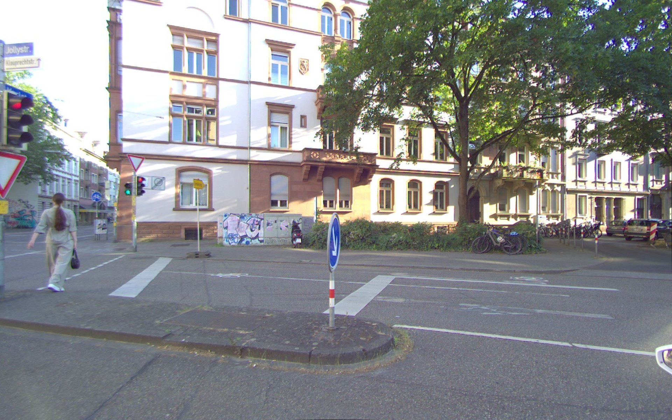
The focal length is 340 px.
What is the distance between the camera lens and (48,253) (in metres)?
6.15

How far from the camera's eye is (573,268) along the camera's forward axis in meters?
10.6

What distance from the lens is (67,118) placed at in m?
58.0

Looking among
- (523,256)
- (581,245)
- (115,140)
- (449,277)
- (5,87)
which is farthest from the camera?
(115,140)

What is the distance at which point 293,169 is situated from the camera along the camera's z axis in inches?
900

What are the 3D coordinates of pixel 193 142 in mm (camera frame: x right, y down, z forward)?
(-8824, -4054, 20883)

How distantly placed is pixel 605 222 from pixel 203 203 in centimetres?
3263

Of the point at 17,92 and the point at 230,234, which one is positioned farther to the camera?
the point at 230,234

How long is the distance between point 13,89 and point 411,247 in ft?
43.5

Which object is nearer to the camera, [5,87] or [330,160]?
[5,87]

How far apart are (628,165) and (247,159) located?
38.7 m

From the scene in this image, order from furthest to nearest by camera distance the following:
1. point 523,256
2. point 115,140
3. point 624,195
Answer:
point 624,195
point 115,140
point 523,256

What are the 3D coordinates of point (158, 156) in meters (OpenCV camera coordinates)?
(-10.49, -3.13, 20.11)

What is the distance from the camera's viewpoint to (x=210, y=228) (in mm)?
21117

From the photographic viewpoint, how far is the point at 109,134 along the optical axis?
67.9 feet

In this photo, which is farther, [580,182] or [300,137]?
[580,182]

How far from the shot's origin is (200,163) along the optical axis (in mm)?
21000

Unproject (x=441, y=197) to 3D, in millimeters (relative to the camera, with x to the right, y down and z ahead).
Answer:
(8314, -1146, 27891)

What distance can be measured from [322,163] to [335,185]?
204 centimetres

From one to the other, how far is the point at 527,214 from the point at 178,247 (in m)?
28.0

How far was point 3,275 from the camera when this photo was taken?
8380 millimetres

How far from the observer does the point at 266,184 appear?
2227cm

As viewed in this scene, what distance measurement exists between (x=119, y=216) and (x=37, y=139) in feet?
136
